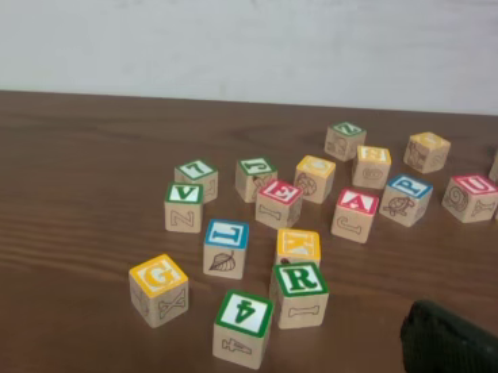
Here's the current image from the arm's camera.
object width the yellow-faced cube at x=429, y=147 (cm) ... 4.1
